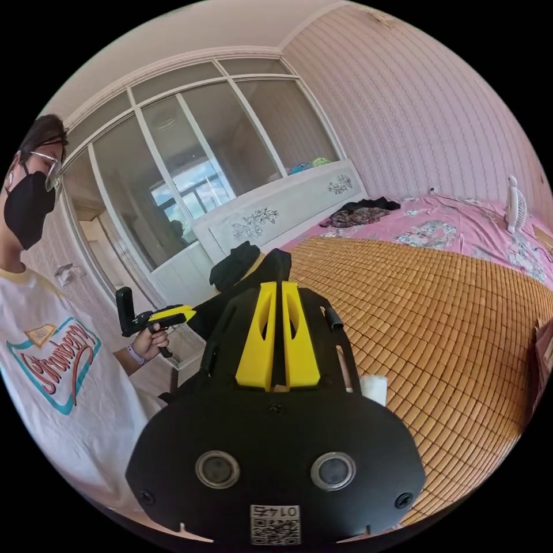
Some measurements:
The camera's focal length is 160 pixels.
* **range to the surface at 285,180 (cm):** 126.0
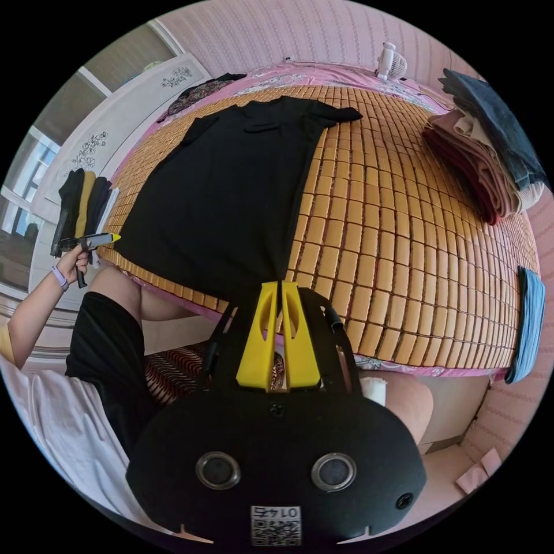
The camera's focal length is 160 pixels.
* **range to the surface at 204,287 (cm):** 23.3
